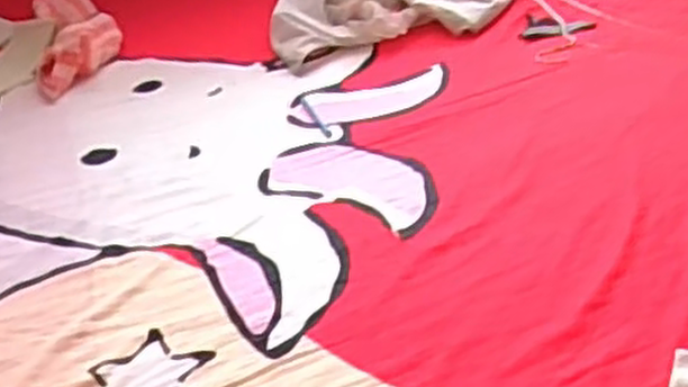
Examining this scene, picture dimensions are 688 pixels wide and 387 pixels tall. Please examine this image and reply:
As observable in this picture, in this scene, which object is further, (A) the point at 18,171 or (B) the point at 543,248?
(A) the point at 18,171

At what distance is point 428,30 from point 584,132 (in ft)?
1.307

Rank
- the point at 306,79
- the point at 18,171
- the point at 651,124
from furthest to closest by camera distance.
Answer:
1. the point at 306,79
2. the point at 18,171
3. the point at 651,124

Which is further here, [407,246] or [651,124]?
[651,124]

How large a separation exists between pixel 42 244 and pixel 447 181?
493 mm

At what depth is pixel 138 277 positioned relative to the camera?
96.0 centimetres

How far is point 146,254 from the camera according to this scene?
3.262 ft

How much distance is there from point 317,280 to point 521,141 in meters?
0.345

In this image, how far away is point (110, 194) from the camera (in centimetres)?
111.5

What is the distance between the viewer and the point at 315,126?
3.976 feet

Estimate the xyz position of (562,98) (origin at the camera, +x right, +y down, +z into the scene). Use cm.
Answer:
(29.7, -12.9, 117.7)

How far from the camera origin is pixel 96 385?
0.824m

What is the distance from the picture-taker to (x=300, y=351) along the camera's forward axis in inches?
33.16

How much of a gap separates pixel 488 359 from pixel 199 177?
19.44 inches

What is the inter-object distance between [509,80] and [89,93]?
64.9cm

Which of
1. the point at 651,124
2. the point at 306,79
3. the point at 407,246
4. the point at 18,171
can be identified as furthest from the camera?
the point at 306,79

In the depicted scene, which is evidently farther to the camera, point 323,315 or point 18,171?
point 18,171

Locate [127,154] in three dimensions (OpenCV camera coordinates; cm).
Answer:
(-29.9, -5.3, 120.1)

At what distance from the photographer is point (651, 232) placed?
0.921m

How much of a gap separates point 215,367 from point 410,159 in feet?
1.312

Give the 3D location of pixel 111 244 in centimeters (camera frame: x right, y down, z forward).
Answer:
(-27.7, 6.1, 103.0)

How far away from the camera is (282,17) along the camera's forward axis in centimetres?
144.0

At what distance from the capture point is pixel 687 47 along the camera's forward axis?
1244 millimetres
